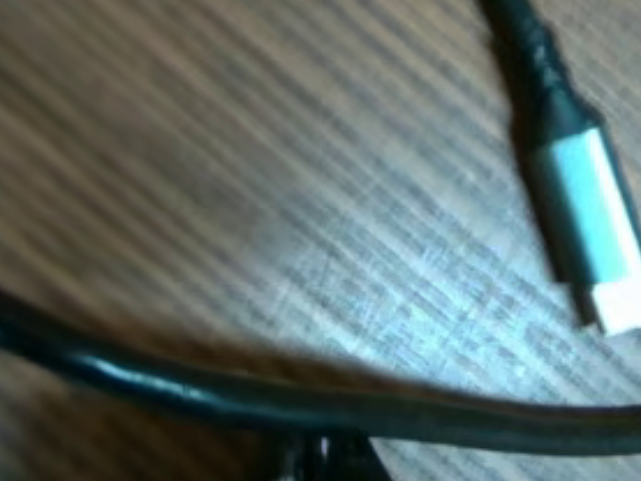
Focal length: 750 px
Of the point at (x=570, y=297) and the point at (x=366, y=459), the camera is farther from the point at (x=570, y=297).
The point at (x=165, y=204) is at a depth of 3.8 inches.
The z-distance from the camera to the point at (x=480, y=271) is 4.1 inches.
The point at (x=482, y=422) appears at a camera distance of 4.1 inches.
